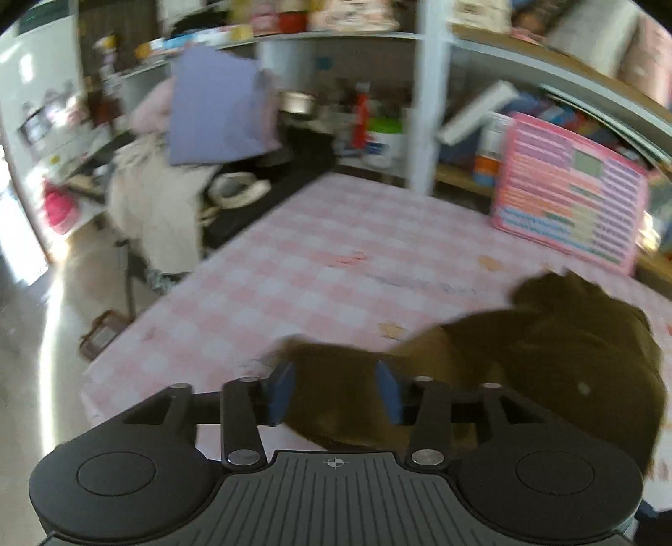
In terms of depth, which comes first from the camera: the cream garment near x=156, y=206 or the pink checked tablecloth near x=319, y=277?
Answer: The pink checked tablecloth
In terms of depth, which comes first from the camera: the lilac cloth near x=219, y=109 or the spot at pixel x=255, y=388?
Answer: The spot at pixel x=255, y=388
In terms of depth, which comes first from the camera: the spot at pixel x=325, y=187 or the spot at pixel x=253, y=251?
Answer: The spot at pixel x=253, y=251
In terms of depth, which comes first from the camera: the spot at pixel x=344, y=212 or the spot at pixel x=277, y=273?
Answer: The spot at pixel x=277, y=273
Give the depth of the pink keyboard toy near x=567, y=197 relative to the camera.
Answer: Roughly 16.4 inches
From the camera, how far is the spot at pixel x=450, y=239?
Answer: Roughly 18.0 inches
